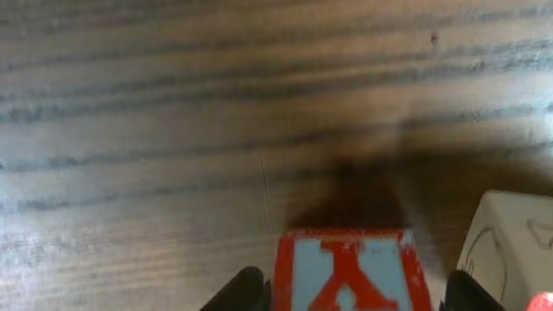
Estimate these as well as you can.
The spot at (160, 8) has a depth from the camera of 9cm.
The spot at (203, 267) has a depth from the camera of 12cm.
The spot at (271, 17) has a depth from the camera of 9cm.
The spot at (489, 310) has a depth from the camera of 7cm.
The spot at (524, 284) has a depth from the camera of 8cm.
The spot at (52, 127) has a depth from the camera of 11cm.
